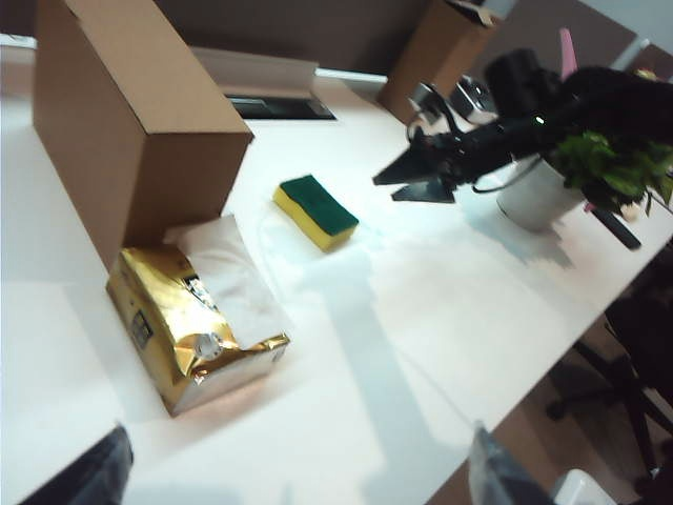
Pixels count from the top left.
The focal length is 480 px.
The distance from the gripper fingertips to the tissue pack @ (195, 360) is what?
~29.2cm
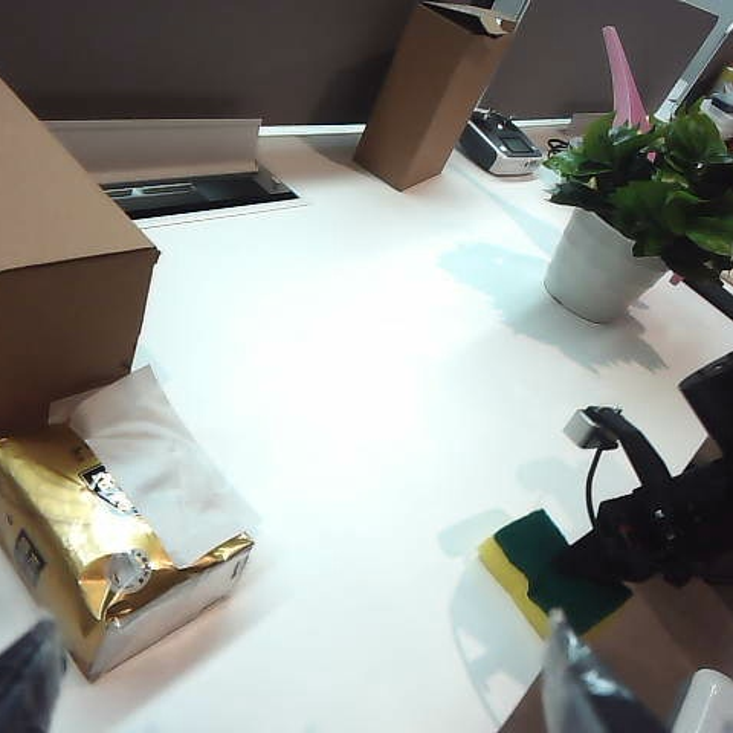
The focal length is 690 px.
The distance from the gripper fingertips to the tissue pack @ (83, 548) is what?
~31.4cm
